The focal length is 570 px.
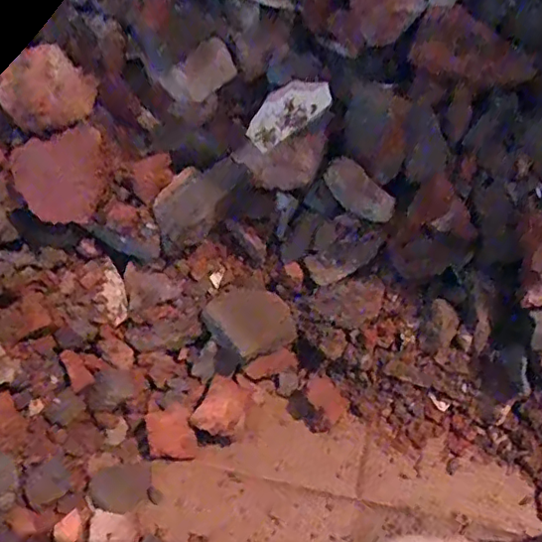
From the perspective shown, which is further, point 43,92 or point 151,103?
point 151,103

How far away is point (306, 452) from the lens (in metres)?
0.540

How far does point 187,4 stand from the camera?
50.8 centimetres

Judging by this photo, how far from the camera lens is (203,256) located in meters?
0.574

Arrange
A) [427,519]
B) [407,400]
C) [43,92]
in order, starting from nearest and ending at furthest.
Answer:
[43,92]
[427,519]
[407,400]

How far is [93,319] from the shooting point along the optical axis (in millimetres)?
537

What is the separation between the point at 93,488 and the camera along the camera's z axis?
1.675 ft

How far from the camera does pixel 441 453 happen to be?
1.781ft

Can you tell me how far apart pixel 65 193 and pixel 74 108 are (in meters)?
0.066

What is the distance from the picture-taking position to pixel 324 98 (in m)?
0.490

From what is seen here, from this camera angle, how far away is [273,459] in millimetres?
539

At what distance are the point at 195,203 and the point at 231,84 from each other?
120 mm

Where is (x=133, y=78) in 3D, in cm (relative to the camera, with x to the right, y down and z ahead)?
(-11.7, -16.1, 51.9)

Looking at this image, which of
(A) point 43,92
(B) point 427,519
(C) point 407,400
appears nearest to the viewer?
(A) point 43,92

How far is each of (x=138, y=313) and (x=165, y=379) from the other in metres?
0.071

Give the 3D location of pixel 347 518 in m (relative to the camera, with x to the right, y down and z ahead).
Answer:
(0.071, 0.229, 0.505)

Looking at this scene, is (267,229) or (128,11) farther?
(267,229)

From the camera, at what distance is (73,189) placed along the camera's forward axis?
1.591ft

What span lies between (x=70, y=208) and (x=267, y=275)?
0.189 m

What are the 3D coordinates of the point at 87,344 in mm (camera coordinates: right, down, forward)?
(-171, 70, 538)

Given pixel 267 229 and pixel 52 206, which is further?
pixel 267 229

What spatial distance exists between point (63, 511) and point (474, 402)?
0.398m

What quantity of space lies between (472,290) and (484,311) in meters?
0.023
